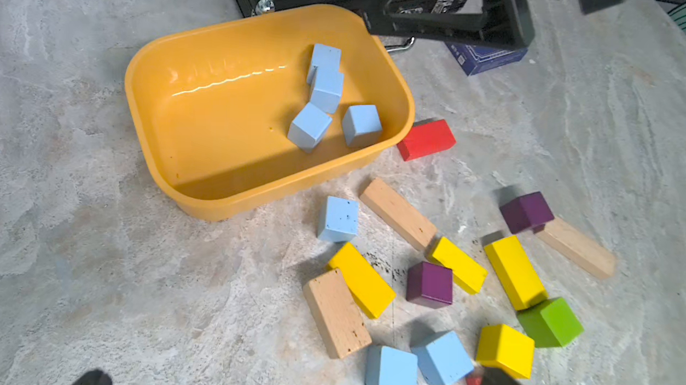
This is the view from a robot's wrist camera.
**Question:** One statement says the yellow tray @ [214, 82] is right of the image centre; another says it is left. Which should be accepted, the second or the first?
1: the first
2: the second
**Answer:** 2: the second

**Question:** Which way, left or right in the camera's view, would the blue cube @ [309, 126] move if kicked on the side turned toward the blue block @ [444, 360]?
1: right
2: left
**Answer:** 2: left

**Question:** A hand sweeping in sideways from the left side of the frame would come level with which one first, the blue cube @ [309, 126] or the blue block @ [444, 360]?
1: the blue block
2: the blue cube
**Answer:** 2: the blue cube

